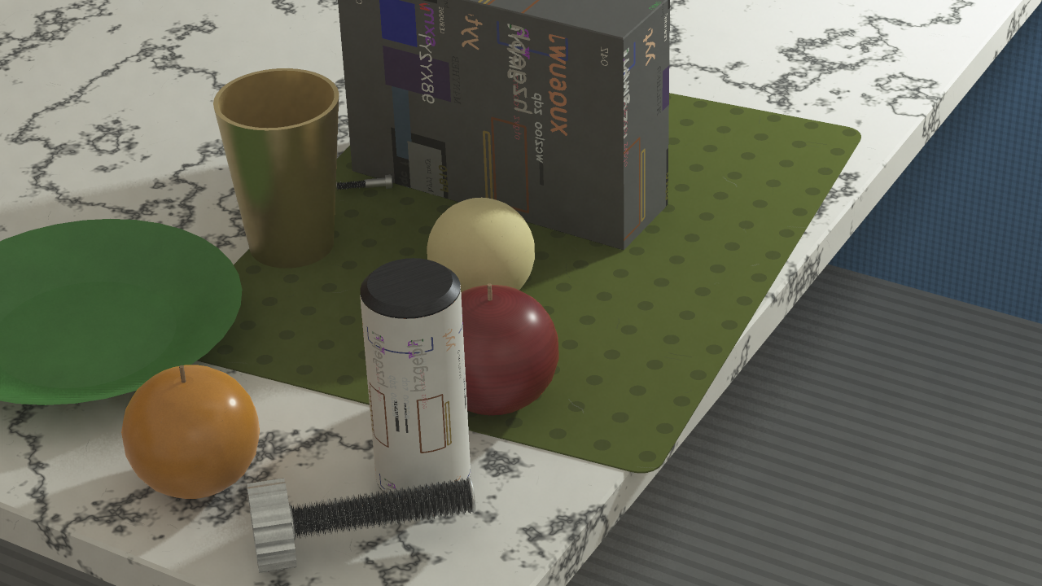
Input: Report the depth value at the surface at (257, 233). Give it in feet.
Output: 4.6
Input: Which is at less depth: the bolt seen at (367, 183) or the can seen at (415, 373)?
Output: can
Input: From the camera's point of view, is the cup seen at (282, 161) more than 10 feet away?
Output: No
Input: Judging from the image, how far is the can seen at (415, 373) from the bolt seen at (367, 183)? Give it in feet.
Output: 1.1
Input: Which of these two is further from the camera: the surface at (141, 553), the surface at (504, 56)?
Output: surface at (504, 56)
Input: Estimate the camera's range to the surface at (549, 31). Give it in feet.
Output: 4.4
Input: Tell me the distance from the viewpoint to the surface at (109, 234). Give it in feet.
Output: 4.6
